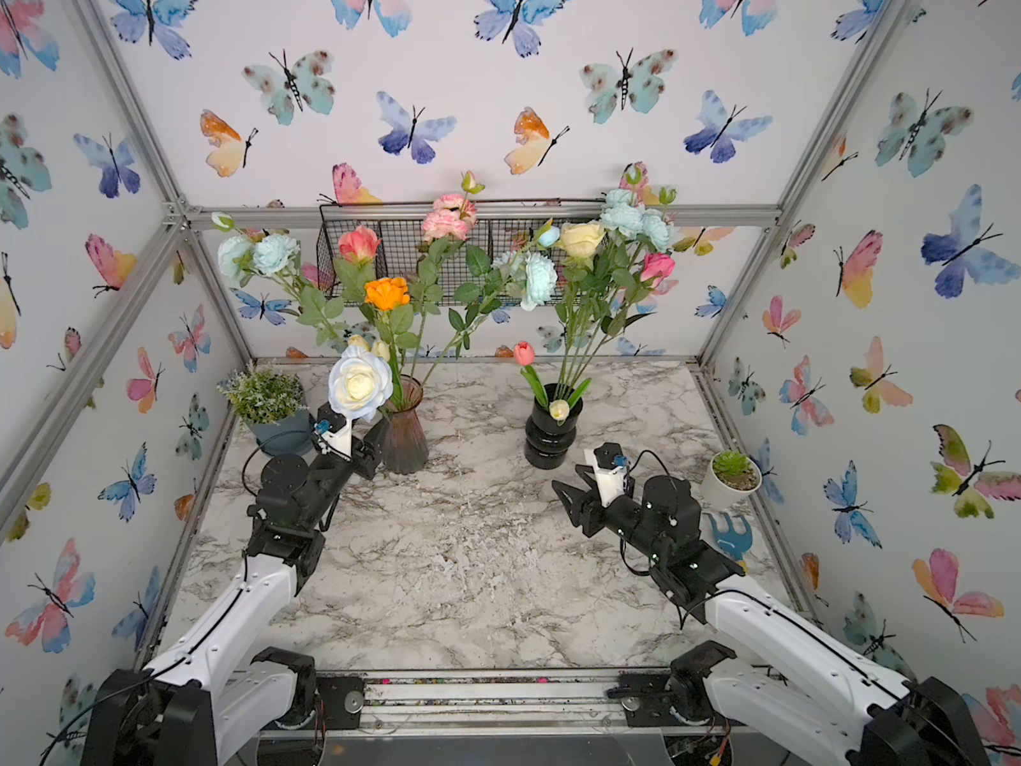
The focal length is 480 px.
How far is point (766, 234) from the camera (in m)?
0.980
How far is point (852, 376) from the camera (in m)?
0.809
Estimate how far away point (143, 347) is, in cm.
88.7
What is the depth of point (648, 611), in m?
0.848
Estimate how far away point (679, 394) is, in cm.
116.4
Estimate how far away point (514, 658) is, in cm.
80.0
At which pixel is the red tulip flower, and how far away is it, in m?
(525, 353), 0.823 m
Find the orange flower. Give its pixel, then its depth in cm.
(387, 293), 81.4 cm
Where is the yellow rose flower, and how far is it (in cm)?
(579, 240), 78.5 cm
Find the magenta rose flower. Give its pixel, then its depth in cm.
(658, 266), 78.2 cm
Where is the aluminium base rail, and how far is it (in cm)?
(406, 703), 76.6 cm
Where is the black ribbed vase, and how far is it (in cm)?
(552, 420), 78.7 cm
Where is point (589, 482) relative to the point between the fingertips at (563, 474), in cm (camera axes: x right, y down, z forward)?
4.2, 1.2, -0.5
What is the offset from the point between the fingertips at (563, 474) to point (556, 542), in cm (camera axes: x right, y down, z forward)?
1.5, 14.9, 12.0
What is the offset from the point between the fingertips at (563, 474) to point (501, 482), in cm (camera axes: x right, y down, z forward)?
-8.3, 4.5, 20.1
